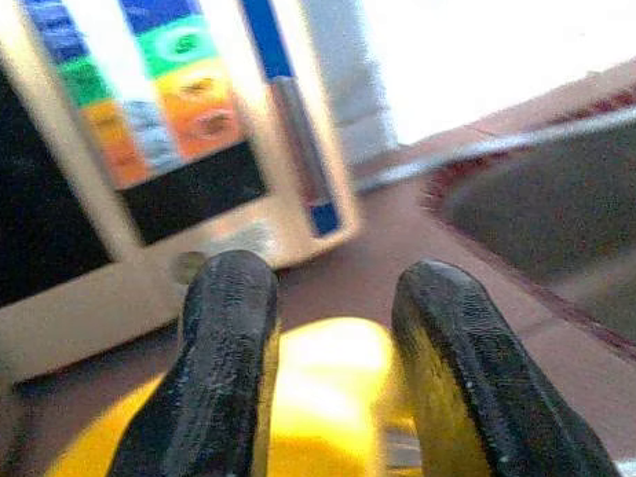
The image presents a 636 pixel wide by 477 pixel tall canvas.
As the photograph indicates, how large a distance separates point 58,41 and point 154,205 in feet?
0.266

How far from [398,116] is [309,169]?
20.6 cm

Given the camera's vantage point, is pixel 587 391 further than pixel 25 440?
No

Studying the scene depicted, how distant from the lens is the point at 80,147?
0.249 m

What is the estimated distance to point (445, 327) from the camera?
76 millimetres

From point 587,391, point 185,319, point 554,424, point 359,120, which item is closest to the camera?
point 554,424

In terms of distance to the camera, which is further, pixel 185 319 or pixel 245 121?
pixel 245 121

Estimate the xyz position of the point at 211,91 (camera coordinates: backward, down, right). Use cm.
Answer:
(-26.2, -6.9, -5.0)

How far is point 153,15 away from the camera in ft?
0.797

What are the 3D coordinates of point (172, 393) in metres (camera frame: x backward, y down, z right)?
(-0.063, 0.018, -0.017)

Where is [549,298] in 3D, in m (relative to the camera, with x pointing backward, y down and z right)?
(-0.260, 0.029, 0.108)

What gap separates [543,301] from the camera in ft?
0.845

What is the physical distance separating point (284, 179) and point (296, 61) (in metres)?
0.058

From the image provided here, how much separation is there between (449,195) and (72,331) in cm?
26.3

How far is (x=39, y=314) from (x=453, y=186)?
28.3cm

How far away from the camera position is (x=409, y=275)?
96mm

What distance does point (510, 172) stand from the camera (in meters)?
0.417

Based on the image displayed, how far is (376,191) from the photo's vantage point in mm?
417

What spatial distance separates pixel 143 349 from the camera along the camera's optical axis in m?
0.296

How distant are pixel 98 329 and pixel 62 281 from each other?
0.032 meters

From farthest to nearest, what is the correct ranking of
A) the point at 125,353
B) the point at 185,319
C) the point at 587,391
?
the point at 125,353 > the point at 587,391 > the point at 185,319

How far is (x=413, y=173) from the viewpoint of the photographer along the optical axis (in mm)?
423
